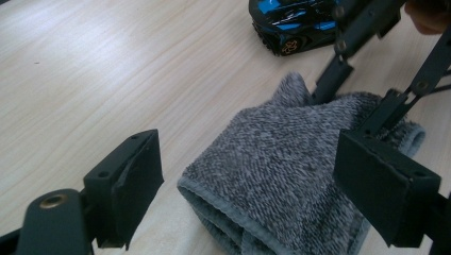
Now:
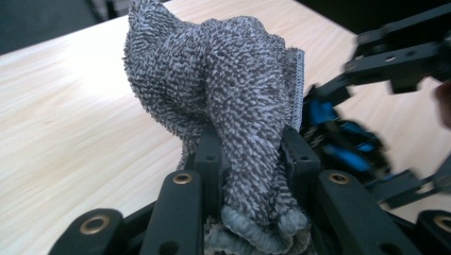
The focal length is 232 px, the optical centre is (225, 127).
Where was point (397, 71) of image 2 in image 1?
moved
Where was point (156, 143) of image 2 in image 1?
[149, 61]
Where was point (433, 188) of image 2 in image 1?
moved
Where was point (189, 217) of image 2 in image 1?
on the gripper
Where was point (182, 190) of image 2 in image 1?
on the gripper
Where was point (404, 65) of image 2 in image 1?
moved
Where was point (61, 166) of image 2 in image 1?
[58, 95]
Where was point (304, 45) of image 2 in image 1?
out of view
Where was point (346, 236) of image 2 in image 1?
on the gripper
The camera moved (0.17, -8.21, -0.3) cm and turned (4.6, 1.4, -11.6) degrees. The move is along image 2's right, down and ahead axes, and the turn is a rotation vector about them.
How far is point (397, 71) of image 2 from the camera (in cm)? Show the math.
Match in image 1: it moved, so can't triangulate
Depth ≈ 14.3 cm
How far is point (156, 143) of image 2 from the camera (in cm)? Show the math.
Match in image 1: (149, 61)
Lens distortion: small
With the camera's turn undone = (149, 61) rotated by (-4.6, -1.4, 11.6) degrees = (157, 66)
Parallax in y = 66 - 143 = -77 px
Pixels from centre = 66 - 127 = -61 px
Depth = (focal length · move down - pixels from centre · move ahead) / parallax = (232 · (-8.21) - (-61) · (-0.3)) / (-77) = (-1904.72 - 18.3) / (-77) = -1923.02 / (-77) = 25.0 cm
